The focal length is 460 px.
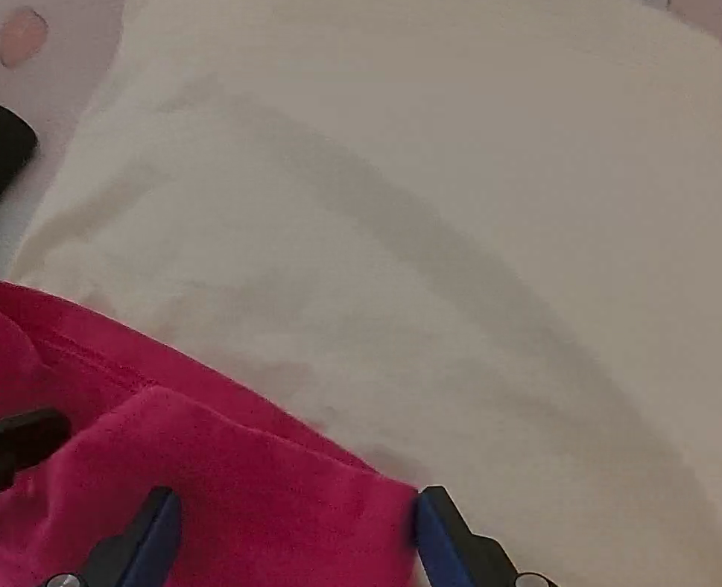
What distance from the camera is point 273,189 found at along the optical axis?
0.493ft

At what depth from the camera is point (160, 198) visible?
0.493 feet

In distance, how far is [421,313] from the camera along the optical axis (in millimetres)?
131

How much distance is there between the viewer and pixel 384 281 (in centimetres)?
13.6

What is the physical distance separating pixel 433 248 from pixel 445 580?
0.308 feet

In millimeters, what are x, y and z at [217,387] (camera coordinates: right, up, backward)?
(-39, -25, -118)

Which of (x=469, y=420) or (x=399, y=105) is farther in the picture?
(x=399, y=105)

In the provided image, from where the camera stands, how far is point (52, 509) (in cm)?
9.6

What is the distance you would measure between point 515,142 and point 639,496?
0.127 m

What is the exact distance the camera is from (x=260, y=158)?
15.6cm

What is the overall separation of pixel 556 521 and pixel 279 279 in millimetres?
104

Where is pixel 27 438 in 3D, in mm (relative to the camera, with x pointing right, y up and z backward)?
(-91, -37, -97)

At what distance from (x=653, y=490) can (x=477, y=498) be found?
56 millimetres

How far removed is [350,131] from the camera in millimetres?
161

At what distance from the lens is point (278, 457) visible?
105 millimetres

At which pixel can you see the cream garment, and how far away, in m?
(451, 229), 0.144 m

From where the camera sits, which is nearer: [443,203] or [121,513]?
[121,513]
